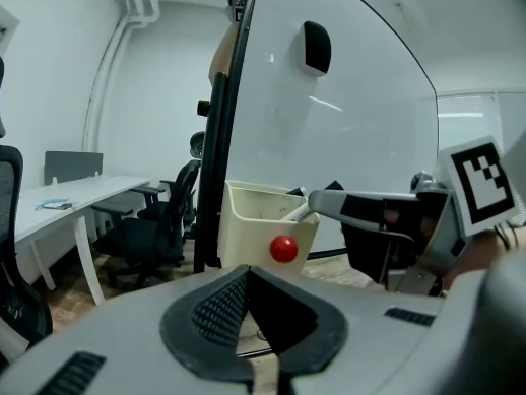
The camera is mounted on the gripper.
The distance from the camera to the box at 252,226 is 159 millimeters.
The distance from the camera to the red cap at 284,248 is 156 millimeters.
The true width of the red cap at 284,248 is 31 millimeters.
